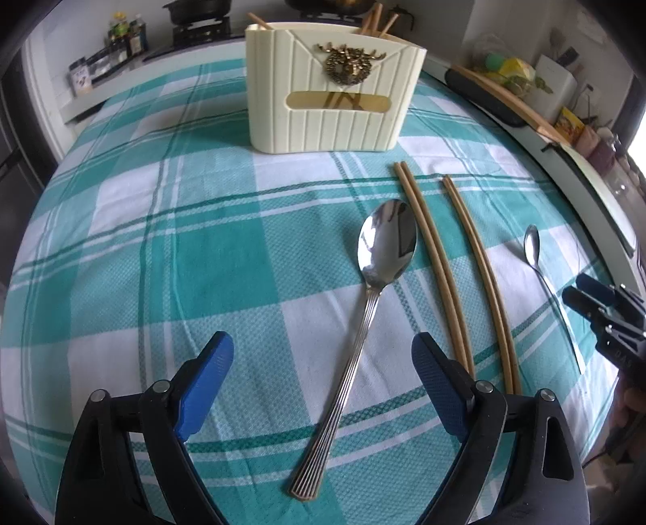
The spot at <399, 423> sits 4.7 inches from the camera.
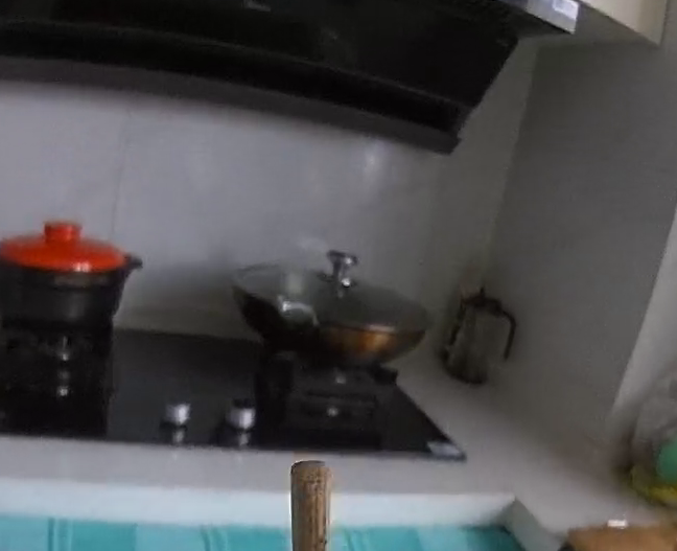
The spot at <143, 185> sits 45.3 inches from the camera.
